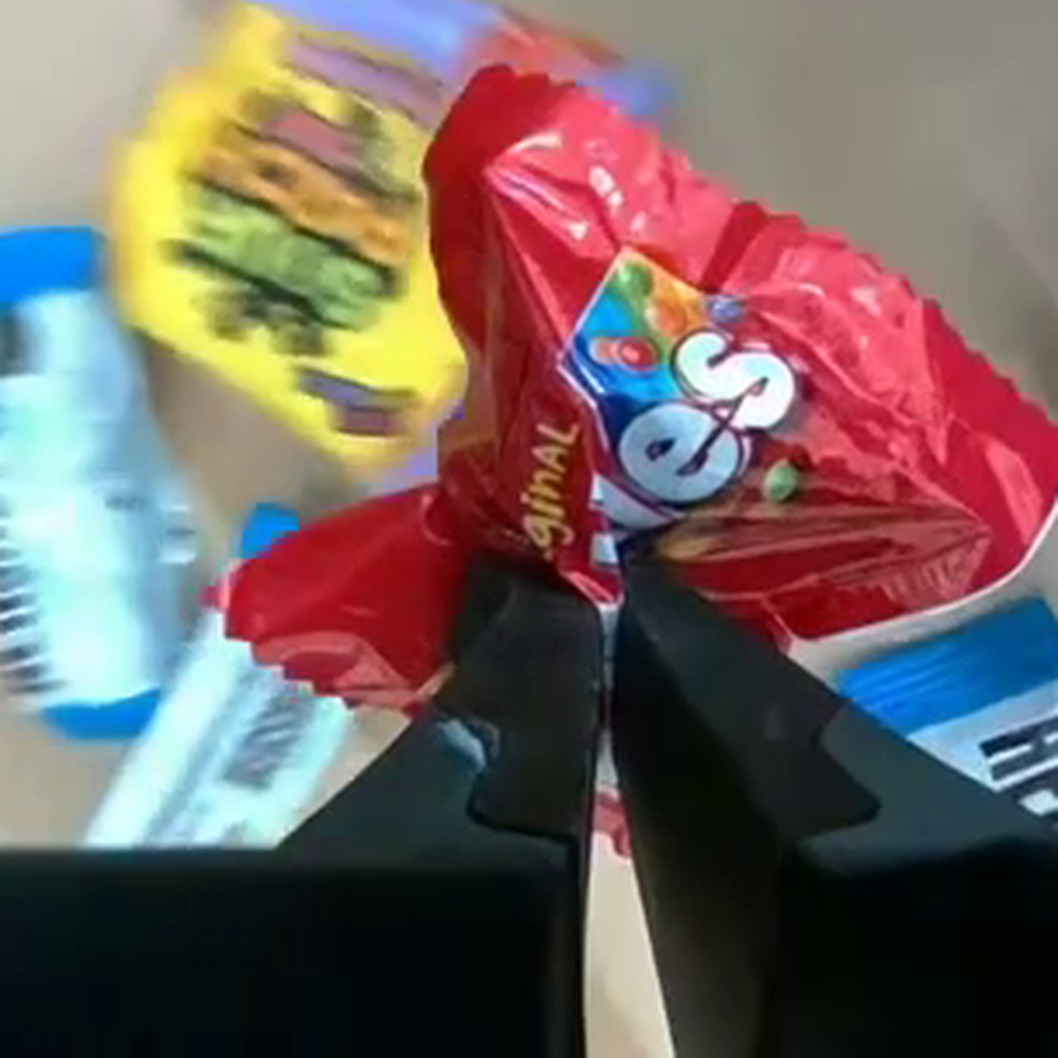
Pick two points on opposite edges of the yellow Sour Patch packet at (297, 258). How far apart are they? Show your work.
True size ≈ 5.6 cm
Endpoints: (223, 371), (423, 71)
Apparent size = √((423 - 223)² + (371 - 71)²) = 361 px
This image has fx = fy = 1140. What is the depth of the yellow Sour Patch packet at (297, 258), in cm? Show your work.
Depth = focal length × true size / apparent size = 1140 × 5.6 / 361 = 17.7 cm
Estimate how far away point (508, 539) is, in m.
0.107
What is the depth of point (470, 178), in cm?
10.2
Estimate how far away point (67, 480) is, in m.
0.180
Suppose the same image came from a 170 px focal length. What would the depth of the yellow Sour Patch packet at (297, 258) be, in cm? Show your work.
Depth = focal length × true size / apparent size = 170 × 5.6 / 361 = 2.6 cm
